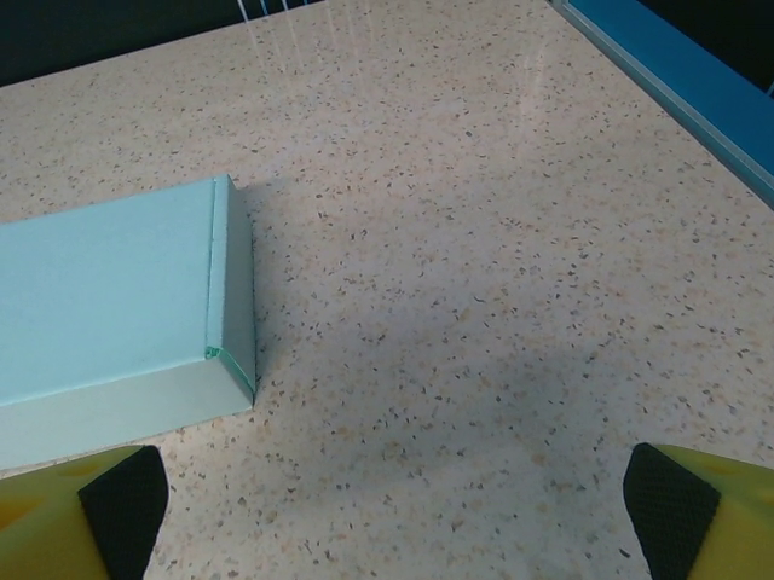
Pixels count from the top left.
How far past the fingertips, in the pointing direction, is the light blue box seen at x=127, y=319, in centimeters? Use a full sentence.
Moving straight along its axis, the tool tip reaches the level of the light blue box seen at x=127, y=319 after 9.3 cm.

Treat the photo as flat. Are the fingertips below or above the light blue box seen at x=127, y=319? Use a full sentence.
The fingertips appear below the light blue box seen at x=127, y=319 in the photo.

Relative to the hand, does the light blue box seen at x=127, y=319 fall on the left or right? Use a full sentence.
Relative to the end effector, the light blue box seen at x=127, y=319 falls on the left.

